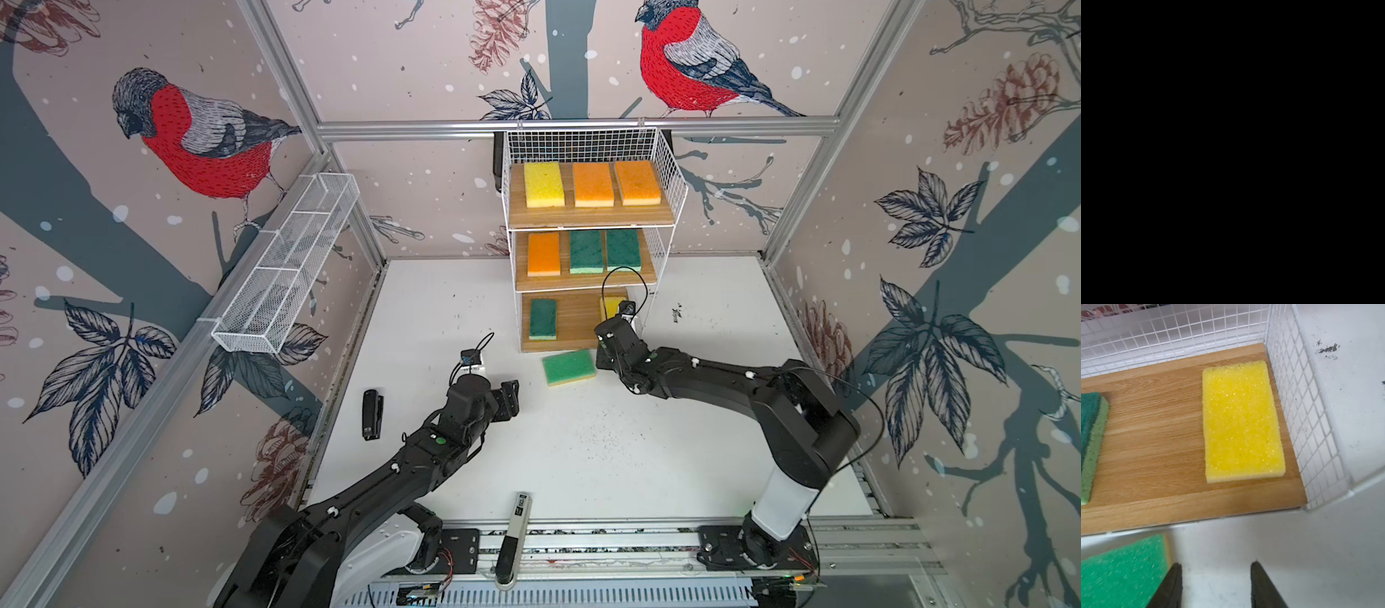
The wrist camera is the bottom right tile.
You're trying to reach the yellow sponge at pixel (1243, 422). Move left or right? right
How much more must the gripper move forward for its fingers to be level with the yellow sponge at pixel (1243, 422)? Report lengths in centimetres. 10.8
